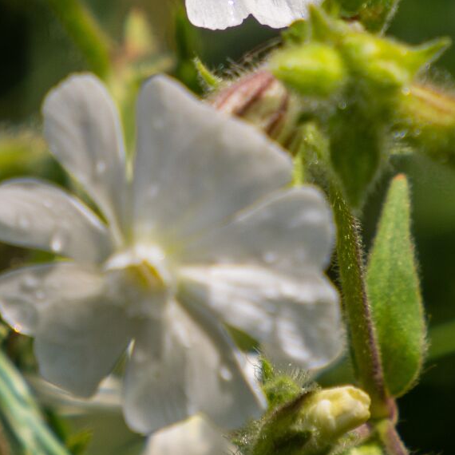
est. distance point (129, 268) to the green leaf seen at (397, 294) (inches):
1
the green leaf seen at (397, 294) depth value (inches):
6
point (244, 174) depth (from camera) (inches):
5
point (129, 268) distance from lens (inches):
5
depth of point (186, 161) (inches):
5
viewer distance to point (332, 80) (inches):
5
